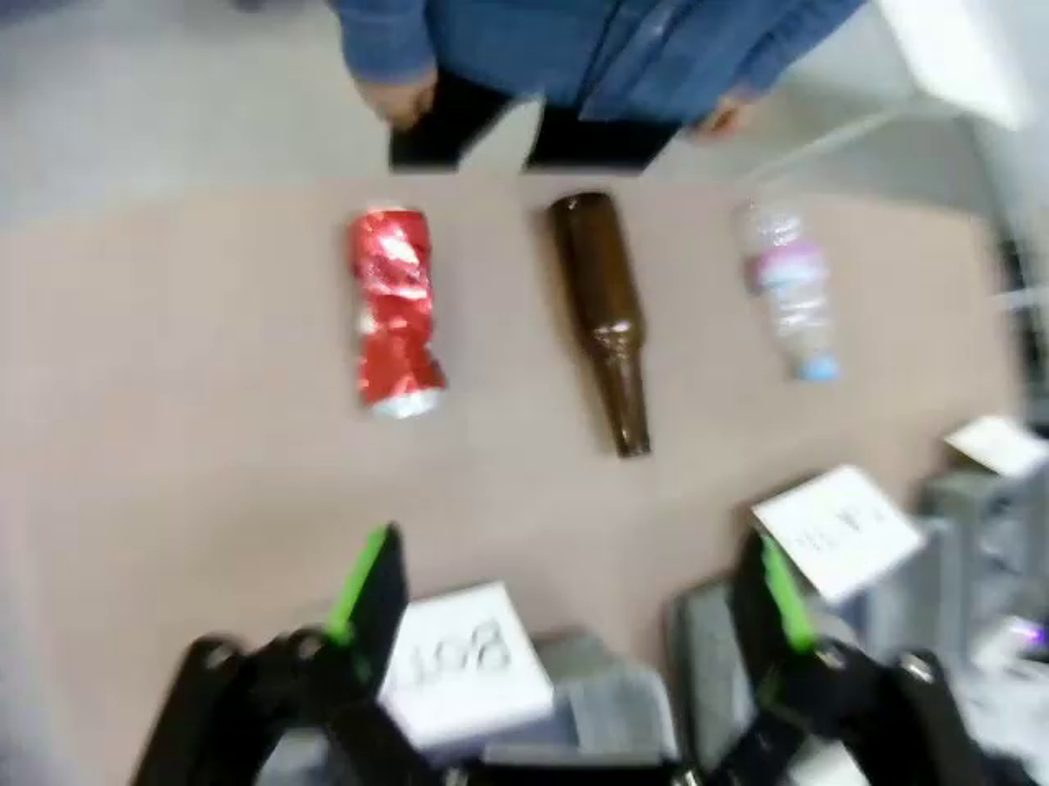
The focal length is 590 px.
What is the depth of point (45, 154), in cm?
103.7
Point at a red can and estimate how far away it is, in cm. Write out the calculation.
Location: (394, 311)
Edges: (390, 207), (402, 417)
Span in pixels = sqrt((402 - 390)**2 + (417 - 207)**2) = 210 px
True span ~ 13.3 cm
Depth = focal length * true span / span in pixels = 590 * 13.3 / 210 = 37.4 cm
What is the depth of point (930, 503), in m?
0.556
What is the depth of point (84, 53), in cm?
107.4
